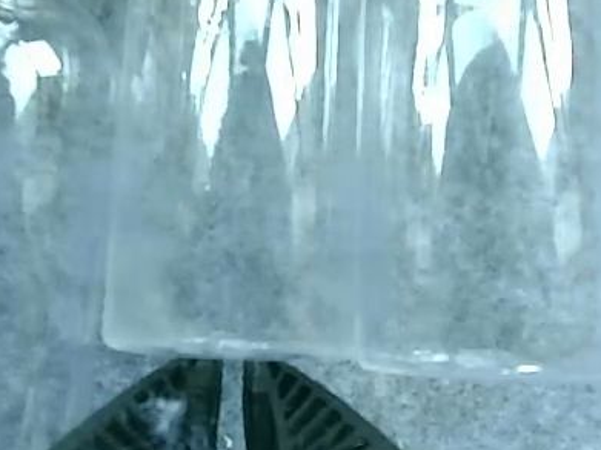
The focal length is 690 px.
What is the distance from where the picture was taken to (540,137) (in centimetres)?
14.5

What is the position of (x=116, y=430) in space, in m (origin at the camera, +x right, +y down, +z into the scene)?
(-0.027, 0.030, 0.099)

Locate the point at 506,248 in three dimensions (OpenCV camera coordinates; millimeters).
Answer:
(42, 5, 141)

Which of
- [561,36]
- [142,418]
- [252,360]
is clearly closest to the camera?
[142,418]

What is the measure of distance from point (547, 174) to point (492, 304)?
3.0 cm

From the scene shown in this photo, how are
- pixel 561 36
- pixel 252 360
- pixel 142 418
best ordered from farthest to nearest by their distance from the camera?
pixel 561 36 → pixel 252 360 → pixel 142 418

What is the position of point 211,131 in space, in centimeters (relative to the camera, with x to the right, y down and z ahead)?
(-1.7, -1.8, 13.2)

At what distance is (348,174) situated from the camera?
0.133 meters

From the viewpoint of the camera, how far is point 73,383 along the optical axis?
0.425 feet

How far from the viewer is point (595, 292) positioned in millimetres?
141

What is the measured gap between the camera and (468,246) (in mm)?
140

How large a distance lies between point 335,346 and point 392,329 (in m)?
0.013

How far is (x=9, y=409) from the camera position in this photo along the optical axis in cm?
12.8

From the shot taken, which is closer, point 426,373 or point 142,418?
point 142,418

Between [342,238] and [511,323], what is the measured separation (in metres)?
0.039

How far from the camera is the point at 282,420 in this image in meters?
0.105

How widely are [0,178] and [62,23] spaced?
34mm

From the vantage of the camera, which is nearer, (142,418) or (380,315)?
(142,418)

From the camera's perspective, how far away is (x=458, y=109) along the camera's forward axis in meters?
0.142

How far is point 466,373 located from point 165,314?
0.060 metres

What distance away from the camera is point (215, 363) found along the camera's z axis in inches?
4.72

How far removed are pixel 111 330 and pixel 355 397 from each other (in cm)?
4.9
